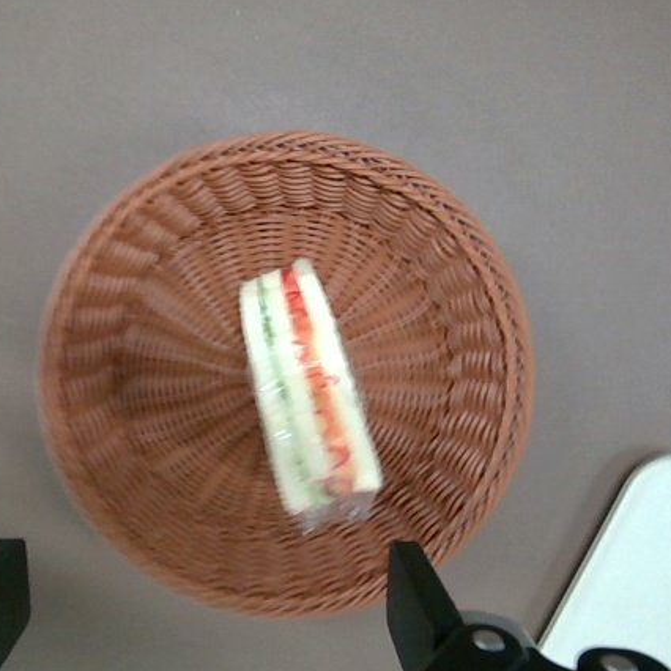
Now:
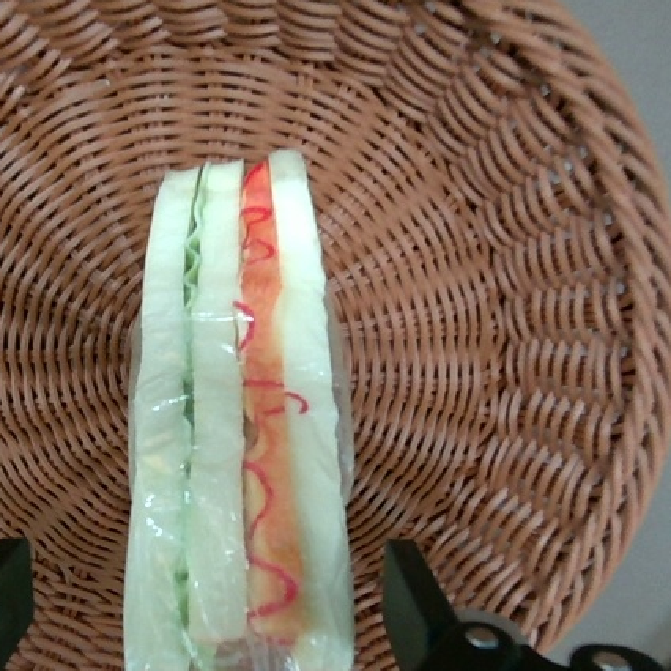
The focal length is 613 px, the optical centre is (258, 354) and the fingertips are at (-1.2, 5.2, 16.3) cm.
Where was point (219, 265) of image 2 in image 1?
[284, 327]
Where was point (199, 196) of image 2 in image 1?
[262, 292]
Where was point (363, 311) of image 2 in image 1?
[360, 331]
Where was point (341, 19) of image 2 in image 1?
[312, 188]
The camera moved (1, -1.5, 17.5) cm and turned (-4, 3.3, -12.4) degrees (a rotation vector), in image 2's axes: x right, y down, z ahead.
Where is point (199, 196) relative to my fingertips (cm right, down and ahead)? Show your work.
Same point in image 1: (262, 292)
Lens distortion: small
With the camera's turn undone = (262, 292) rotated by (4, -3.3, 12.4) degrees = (245, 247)
Disparity in y = 247 - 196 = 51 px
Pixels from centre = 247 - 354 = -107 px
Depth = (focal length * move down - pixels from centre * move ahead) / disparity = (613 * (-1.5) - (-107) * 17.5) / 51 = (-919.5 - (-1872.5)) / 51 = 953 / 51 = 18.7 cm
Right of the camera = (x - centre x) * depth / focal length = (199 - 258) * 18.7 / 613 = -1.8 cm
Down from the camera = (y - centre y) * depth / focal length = (196 - 354) * 18.7 / 613 = -4.8 cm
From the fingertips = (right, down, depth) - fingertips = (-1.8, -4.8, 18.7) - (-1.2, 5.2, 16.3) = (-0.6, -10.0, 2.4) cm
Between the fingers? no
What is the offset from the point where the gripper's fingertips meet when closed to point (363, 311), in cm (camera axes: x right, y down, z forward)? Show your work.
Same point in image 1: (360, 331)
Lens distortion: small
With the camera's turn undone = (360, 331) rotated by (4, -3.3, 12.4) degrees = (332, 307)
Disparity in x = 332 - 363 = -31 px
Pixels from centre = 332 - 258 = 74 px
Depth = (focal length * move right - pixels from centre * move ahead) / disparity = (613 * 1 - 74 * 17.5) / (-31) = (613 - 1295) / (-31) = -682 / (-31) = 22.0 cm
Right of the camera = (x - centre x) * depth / focal length = (363 - 258) * 22.0 / 613 = 3.8 cm
Down from the camera = (y - centre y) * depth / focal length = (311 - 354) * 22.0 / 613 = -1.5 cm
From the fingertips = (right, down, depth) - fingertips = (3.8, -1.5, 22.0) - (-1.2, 5.2, 16.3) = (5.0, -6.7, 5.7) cm
Between the fingers? no
